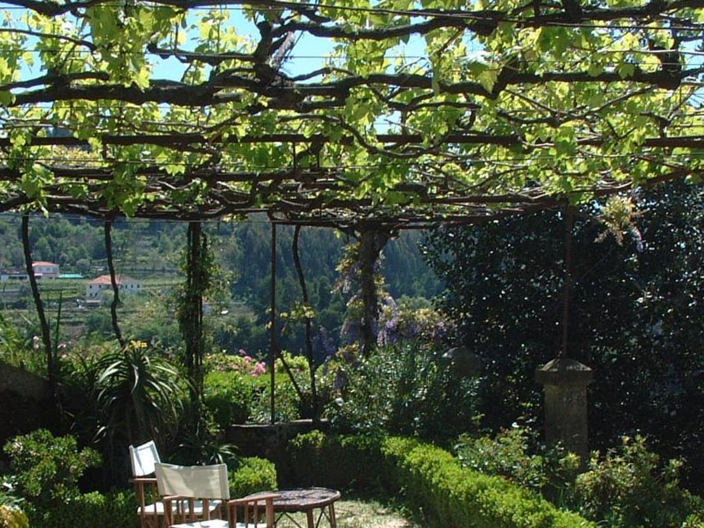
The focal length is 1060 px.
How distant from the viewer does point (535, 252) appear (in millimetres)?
11138

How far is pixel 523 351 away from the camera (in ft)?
35.9

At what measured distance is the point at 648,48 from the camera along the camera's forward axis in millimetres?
4818

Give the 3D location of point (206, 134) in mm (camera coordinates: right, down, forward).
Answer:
(-730, -644, 5427)

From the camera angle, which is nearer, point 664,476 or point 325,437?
point 664,476

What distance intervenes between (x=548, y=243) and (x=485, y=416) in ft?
6.33

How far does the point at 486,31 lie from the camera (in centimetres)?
398

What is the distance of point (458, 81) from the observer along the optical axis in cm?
476

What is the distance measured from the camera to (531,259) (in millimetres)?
11149

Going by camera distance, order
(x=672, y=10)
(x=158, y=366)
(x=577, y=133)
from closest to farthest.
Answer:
(x=672, y=10) < (x=577, y=133) < (x=158, y=366)

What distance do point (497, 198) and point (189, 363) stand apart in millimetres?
3416

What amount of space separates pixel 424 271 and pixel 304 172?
36.9 ft

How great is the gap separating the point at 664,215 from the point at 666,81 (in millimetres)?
6489

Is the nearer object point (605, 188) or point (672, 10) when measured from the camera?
point (672, 10)

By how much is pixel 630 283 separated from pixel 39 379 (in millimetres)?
5784

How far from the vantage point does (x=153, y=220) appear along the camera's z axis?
9410 millimetres

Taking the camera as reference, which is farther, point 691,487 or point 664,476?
point 691,487

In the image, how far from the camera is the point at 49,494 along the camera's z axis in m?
7.79

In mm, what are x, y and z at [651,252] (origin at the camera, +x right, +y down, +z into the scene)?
(3037, -111, 10718)

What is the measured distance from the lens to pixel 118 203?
6712 millimetres

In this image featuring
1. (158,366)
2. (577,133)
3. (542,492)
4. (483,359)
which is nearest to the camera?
(577,133)

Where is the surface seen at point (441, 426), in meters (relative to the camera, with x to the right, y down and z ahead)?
(0.84, 1.52, 9.87)

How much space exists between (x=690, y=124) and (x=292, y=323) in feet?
21.0
